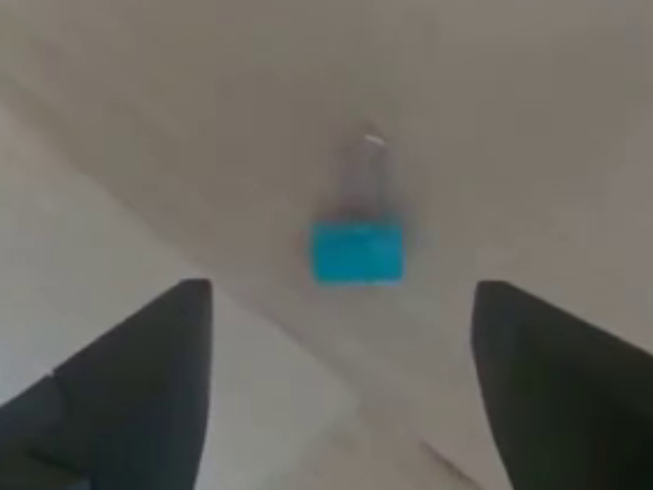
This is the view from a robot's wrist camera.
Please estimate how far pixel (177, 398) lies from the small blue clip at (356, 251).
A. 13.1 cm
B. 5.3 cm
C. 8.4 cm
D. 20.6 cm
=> B
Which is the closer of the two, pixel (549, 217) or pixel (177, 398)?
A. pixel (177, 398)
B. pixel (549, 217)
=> A
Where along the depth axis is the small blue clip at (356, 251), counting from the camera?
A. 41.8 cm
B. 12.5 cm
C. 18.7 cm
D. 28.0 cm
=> B
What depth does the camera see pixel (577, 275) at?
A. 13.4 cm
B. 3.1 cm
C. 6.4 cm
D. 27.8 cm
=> A
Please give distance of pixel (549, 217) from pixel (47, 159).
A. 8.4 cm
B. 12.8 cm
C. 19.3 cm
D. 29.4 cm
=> A
